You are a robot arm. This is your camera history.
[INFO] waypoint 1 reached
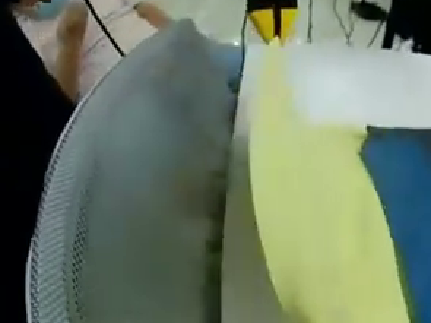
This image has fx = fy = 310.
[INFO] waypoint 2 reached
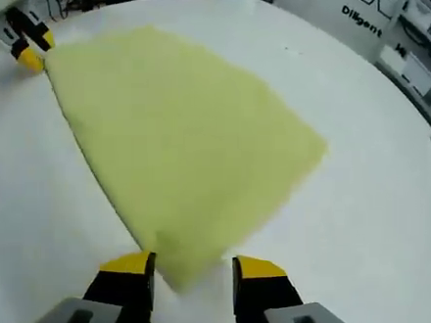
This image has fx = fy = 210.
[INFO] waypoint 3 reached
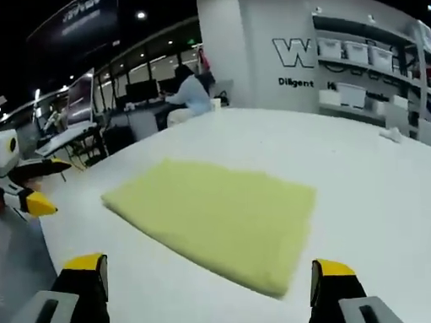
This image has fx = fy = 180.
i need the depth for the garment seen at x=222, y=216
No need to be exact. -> 262 millimeters
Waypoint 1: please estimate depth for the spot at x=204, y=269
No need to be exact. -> 313 millimeters
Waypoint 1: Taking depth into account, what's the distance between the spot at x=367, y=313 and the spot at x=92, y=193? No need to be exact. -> 257 millimeters
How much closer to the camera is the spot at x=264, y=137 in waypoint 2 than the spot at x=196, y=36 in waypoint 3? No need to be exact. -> 2812 millimeters
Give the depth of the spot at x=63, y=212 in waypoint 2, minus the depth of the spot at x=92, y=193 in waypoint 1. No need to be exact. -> -115 millimeters
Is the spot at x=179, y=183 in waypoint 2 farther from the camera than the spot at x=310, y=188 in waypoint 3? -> no
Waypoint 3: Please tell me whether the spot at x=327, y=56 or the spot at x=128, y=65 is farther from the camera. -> the spot at x=128, y=65
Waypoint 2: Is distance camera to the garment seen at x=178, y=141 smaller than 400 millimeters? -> yes
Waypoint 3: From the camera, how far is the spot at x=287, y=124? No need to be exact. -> 727 millimeters
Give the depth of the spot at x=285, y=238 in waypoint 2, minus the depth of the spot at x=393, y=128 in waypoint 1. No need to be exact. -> -248 millimeters
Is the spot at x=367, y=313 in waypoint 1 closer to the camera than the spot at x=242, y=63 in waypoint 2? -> yes
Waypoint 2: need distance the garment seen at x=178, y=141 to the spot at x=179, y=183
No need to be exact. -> 41 millimeters
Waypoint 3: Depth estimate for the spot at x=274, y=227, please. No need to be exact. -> 225 millimeters
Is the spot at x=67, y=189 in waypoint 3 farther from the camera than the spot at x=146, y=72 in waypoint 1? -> yes
